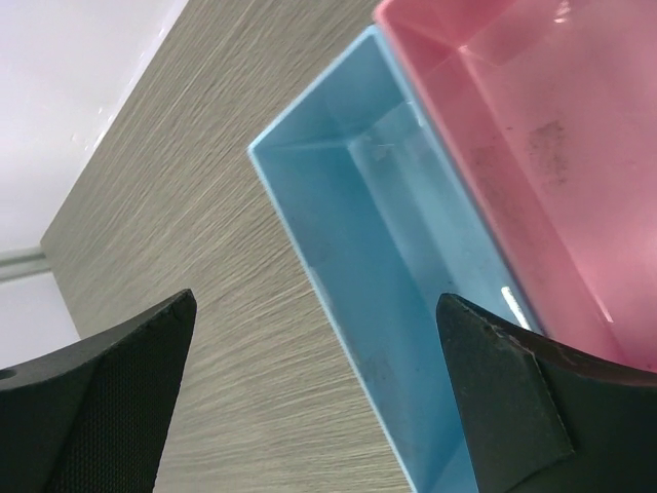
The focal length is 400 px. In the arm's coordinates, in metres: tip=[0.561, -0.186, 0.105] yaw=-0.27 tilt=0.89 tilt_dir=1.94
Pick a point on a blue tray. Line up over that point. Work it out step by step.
Blue tray: pixel (377, 213)
Going straight down, the gripper lands at: (413, 257)
Gap right in the picture ≈ -0.020 m
Gap up in the picture ≈ 0.023 m
Picture right, in the arm's axes = (cos(yaw), sin(yaw)) = (cos(-0.27), sin(-0.27)) = (0.964, -0.267)
Picture up, in the arm's axes = (-sin(yaw), cos(yaw)) = (0.267, 0.964)
Move = gap right · picture right + gap up · picture up = -0.020 · (0.964, -0.267) + 0.023 · (0.267, 0.964) = (-0.013, 0.028) m
New position = tip + move = (0.561, -0.186) + (-0.013, 0.028) = (0.548, -0.158) m
Distance to move = √((-0.013)² + 0.028²) = 0.031 m
Lined up already (within 0.02 m)? 0.031 ≥ 0.02, so no
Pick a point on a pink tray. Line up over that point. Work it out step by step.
Pink tray: pixel (537, 89)
Going straight down, the gripper lands at: (413, 257)
Gap right in the picture ≈ 0.054 m
Gap up in the picture ≈ 0.079 m
Picture right, in the arm's axes = (cos(yaw), sin(yaw)) = (cos(-0.27), sin(-0.27)) = (0.964, -0.267)
Picture up, in the arm's axes = (-sin(yaw), cos(yaw)) = (0.267, 0.964)
Move = gap right · picture right + gap up · picture up = 0.054 · (0.964, -0.267) + 0.079 · (0.267, 0.964) = (0.073, 0.062) m
New position = tip + move = (0.561, -0.186) + (0.073, 0.062) = (0.634, -0.124) m
Distance to move = √(0.073² + 0.062²) = 0.096 m
Lined up already (within 0.02 m)? 0.096 ≥ 0.02, so no
